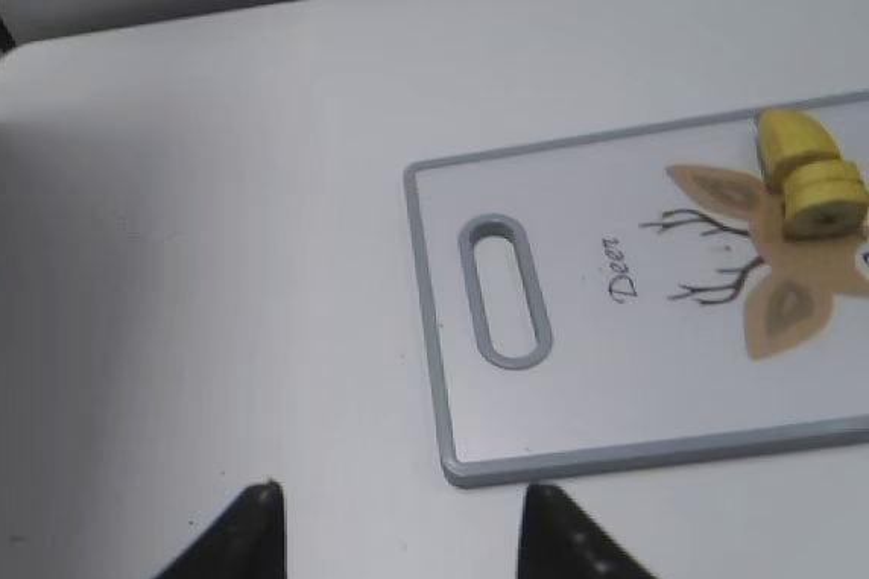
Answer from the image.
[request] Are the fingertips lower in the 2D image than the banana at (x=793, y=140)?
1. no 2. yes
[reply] 2.
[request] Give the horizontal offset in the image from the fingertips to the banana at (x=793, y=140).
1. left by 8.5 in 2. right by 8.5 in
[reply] 2.
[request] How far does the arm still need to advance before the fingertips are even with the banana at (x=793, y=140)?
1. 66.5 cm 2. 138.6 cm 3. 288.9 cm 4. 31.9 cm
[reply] 4.
